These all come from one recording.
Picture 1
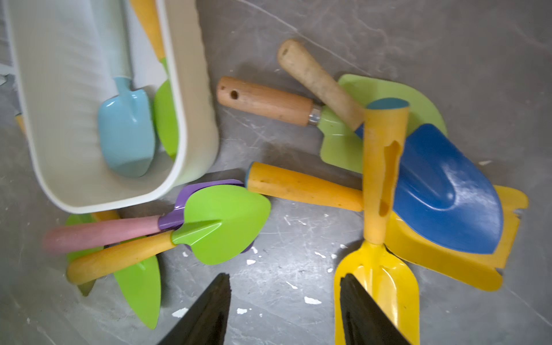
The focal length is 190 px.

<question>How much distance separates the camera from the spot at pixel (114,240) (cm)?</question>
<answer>20.1 cm.</answer>
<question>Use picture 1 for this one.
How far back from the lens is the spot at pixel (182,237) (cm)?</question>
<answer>Looks like 20.3 cm.</answer>
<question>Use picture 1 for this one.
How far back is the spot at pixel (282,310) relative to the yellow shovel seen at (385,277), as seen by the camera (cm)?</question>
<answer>2.9 cm more distance.</answer>
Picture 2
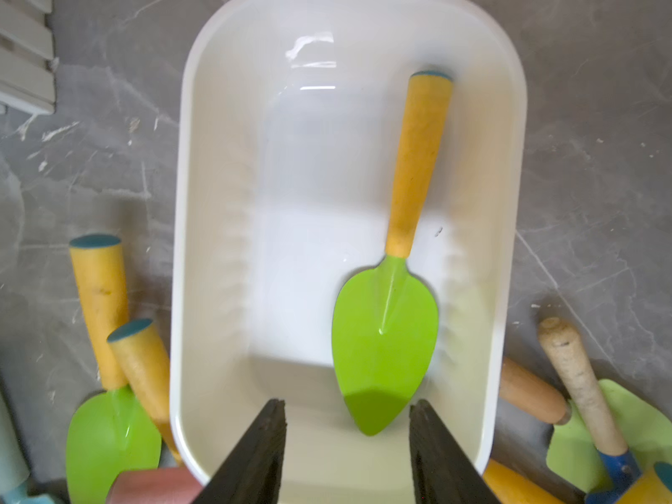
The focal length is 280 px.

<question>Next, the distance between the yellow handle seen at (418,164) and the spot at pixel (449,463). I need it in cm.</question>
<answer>roughly 13.8 cm</answer>
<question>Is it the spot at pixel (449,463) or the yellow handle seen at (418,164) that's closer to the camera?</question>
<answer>That would be the spot at pixel (449,463).</answer>
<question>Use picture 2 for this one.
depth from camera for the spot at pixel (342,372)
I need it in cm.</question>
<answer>Its depth is about 19.4 cm.</answer>
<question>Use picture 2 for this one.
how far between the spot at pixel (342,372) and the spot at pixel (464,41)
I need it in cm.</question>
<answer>I get 19.2 cm.</answer>
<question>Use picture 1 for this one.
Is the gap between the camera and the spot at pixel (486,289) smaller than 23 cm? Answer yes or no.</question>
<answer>yes</answer>
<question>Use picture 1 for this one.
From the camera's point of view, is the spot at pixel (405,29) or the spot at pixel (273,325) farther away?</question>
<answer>That's the spot at pixel (273,325).</answer>
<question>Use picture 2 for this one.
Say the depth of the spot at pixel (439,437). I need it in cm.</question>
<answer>Maybe 7.5 cm.</answer>
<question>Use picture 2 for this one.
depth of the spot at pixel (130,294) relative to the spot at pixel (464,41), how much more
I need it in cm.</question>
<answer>7.5 cm behind.</answer>
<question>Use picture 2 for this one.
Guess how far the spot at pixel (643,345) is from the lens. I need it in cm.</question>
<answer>Estimated at 20.0 cm.</answer>
